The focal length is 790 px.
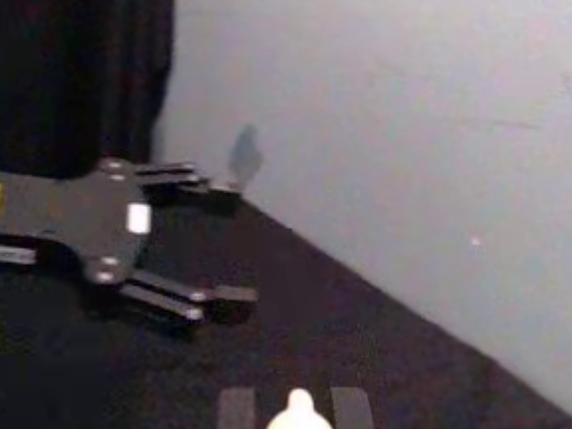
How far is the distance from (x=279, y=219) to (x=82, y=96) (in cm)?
35.4

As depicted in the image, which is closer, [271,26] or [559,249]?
[559,249]

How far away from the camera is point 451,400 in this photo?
0.509 meters

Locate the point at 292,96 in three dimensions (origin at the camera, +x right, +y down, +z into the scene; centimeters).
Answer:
(0.6, -11.6, 76.2)

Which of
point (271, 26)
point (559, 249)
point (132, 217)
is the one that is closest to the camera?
point (132, 217)

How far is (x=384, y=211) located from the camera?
662 mm

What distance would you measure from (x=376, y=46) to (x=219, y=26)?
27.6cm

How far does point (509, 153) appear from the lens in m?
0.546

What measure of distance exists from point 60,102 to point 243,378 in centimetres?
59.7

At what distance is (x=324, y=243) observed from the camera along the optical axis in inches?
29.05

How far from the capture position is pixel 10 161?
0.971 meters

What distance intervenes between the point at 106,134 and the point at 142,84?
0.254 feet

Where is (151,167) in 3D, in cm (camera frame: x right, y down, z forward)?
(-7.0, -2.5, 40.4)

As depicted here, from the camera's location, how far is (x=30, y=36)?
0.937 m

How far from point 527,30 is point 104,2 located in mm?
587

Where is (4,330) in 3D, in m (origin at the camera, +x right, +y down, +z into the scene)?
(-0.188, 0.078, 0.522)

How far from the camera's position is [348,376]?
20.63 inches

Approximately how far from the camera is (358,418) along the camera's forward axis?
151 millimetres

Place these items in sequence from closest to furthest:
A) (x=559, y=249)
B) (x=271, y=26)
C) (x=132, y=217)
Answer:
(x=132, y=217) → (x=559, y=249) → (x=271, y=26)

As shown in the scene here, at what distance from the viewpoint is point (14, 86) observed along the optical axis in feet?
3.100

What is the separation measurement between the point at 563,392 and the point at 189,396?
245 millimetres
